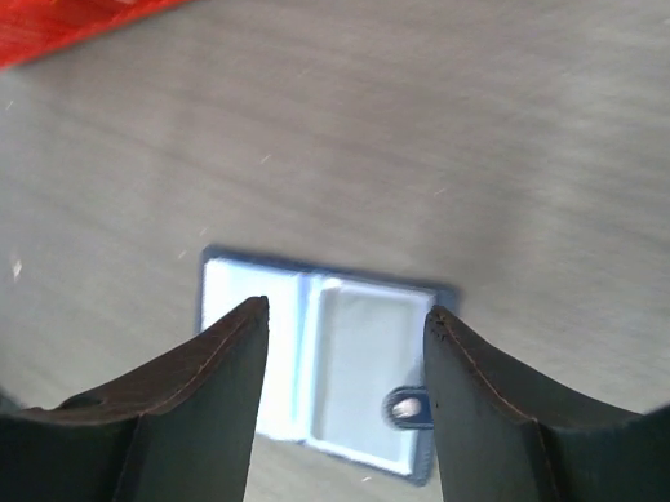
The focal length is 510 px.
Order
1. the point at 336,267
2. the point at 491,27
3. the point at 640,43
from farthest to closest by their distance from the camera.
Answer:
the point at 336,267 → the point at 491,27 → the point at 640,43

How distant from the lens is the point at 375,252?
268 mm

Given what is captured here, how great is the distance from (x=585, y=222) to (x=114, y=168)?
0.966 feet

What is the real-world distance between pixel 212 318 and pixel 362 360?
99 millimetres

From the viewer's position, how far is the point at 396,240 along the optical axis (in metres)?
0.262

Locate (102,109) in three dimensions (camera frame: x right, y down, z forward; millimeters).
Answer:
(-159, -97, 351)

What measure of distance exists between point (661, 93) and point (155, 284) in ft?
0.985

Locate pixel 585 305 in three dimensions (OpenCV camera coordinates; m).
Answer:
(0.114, 0.025, 0.224)

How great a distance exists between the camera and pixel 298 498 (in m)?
0.295

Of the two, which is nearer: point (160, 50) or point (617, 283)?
point (617, 283)

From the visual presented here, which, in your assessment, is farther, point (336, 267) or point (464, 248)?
point (336, 267)

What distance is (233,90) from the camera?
304 mm

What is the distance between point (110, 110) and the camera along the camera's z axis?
348 mm

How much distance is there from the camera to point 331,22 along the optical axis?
0.274 metres

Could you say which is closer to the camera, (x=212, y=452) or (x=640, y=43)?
(x=212, y=452)

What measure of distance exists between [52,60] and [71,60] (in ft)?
0.069

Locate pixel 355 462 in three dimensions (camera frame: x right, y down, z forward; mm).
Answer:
(11, 117, 278)

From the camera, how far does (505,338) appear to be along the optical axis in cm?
24.0

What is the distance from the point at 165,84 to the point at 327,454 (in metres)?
0.248

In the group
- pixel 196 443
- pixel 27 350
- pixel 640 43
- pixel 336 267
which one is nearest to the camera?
pixel 196 443

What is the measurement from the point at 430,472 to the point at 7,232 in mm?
361

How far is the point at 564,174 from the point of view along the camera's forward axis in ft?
0.743

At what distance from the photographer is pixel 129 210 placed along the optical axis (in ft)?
1.126
